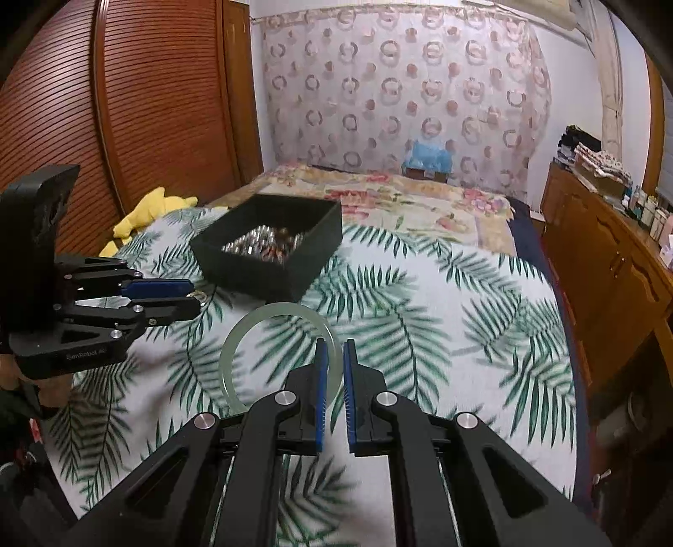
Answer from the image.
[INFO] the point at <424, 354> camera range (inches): 7.8
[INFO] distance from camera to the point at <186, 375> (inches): 7.5
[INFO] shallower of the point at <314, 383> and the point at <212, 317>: point at <314, 383>
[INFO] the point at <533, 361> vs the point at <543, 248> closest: point at <533, 361>
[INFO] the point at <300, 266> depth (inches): 9.3
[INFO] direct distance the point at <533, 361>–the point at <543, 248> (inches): 39.5
